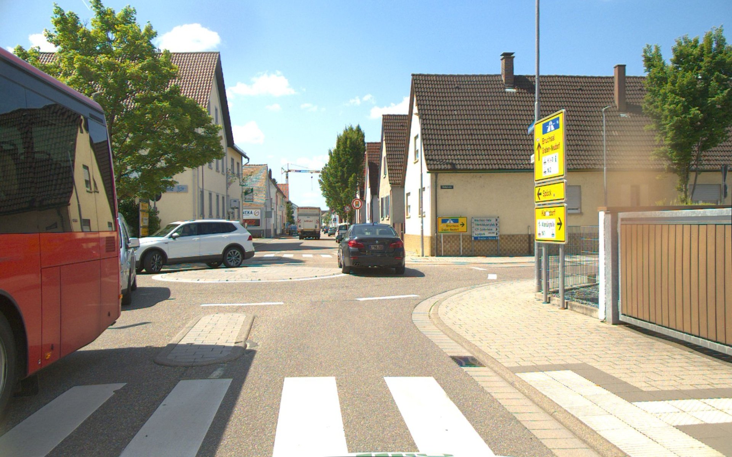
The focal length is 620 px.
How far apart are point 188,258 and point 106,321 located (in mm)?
13777

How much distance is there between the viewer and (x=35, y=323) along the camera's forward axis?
5220mm

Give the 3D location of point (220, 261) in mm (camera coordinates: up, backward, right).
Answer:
(-1209, -21234, -5230)

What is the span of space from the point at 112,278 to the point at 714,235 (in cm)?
697

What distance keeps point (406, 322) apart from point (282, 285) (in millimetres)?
6265

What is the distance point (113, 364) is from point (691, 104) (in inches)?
1084

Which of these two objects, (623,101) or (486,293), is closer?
(486,293)

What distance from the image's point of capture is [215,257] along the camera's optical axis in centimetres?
2110

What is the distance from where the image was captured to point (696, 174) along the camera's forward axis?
88.4 ft

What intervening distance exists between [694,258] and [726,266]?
566mm

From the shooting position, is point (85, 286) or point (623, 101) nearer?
point (85, 286)

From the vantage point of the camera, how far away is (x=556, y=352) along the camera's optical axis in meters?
7.31

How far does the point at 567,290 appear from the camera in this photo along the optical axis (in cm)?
1280

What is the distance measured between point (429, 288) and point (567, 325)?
569 centimetres

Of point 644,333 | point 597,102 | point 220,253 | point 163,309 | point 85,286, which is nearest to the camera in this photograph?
point 85,286

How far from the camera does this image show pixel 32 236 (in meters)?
5.22

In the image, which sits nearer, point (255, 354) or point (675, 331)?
point (255, 354)

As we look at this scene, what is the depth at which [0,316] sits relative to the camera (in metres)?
4.75

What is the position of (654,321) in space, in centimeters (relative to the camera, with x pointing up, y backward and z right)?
(-128, -850, 389)

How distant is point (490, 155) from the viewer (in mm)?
29088

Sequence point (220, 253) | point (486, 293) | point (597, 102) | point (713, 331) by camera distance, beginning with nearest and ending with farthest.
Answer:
point (713, 331) → point (486, 293) → point (220, 253) → point (597, 102)

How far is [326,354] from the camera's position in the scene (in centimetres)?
747

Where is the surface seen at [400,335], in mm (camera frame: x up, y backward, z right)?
(-1485, -8665, 405)
